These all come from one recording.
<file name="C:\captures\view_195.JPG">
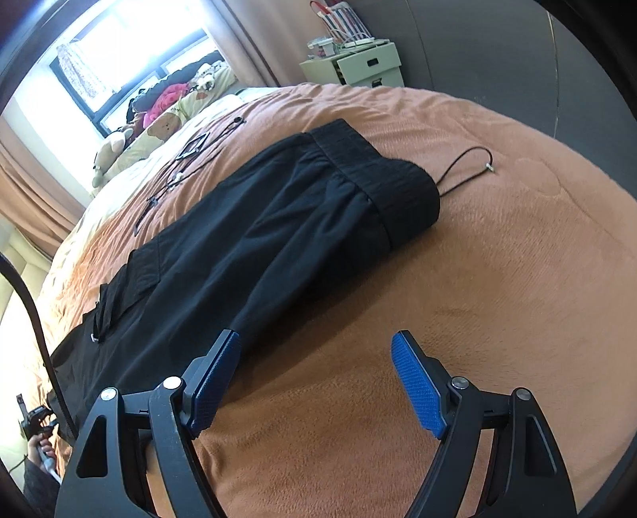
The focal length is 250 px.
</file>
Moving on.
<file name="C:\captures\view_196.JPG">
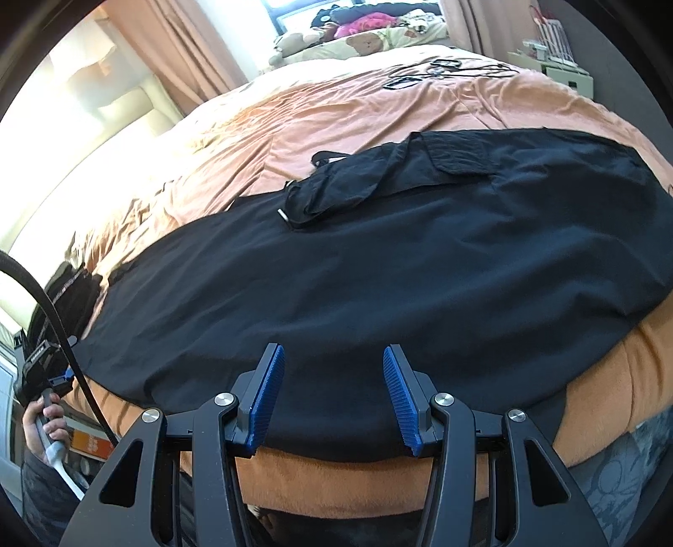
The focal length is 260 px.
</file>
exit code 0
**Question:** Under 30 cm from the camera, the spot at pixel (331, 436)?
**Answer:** yes

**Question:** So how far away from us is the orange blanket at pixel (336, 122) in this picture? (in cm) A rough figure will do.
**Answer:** roughly 44 cm

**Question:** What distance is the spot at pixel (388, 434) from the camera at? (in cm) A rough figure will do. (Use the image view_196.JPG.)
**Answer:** roughly 12 cm

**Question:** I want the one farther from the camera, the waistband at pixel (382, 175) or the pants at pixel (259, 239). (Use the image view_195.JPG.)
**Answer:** the pants

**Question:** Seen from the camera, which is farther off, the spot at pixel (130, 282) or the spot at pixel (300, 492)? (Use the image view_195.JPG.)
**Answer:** the spot at pixel (130, 282)

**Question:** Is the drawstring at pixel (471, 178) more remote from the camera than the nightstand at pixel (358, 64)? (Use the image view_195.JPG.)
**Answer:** no

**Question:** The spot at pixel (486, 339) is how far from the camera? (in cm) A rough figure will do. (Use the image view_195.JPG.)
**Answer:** roughly 10 cm

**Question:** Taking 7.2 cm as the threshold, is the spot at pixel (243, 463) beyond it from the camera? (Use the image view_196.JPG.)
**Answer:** yes

